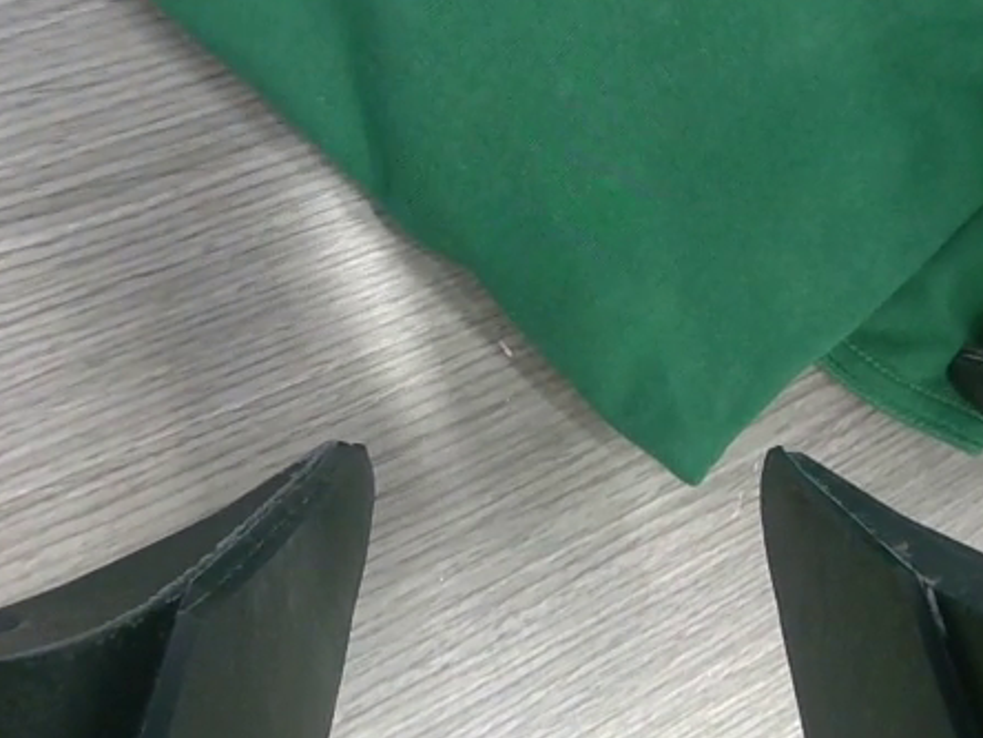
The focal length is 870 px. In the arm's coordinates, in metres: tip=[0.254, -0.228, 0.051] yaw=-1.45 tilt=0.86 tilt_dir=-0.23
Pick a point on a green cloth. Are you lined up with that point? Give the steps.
Green cloth: at (756, 103)
Where the gripper would land, going straight down: (501, 434)
Gap right in the picture: about 0.044 m
Gap up in the picture: about 0.067 m
Picture right, in the arm's axes = (cos(yaw), sin(yaw)) = (cos(-1.45), sin(-1.45)) = (0.121, -0.993)
Picture up, in the arm's axes = (-sin(yaw), cos(yaw)) = (0.993, 0.121)
Move = gap right * picture right + gap up * picture up = 0.044 * (0.121, -0.993) + 0.067 * (0.993, 0.121) = (0.072, -0.036) m
New position = tip + move = (0.254, -0.228) + (0.072, -0.036) = (0.326, -0.264) m
Length of the move = sqrt(0.072^2 + (-0.036)^2) = 0.080 m
Lined up (within 0.02 m)? 0.080 >= 0.02, so no
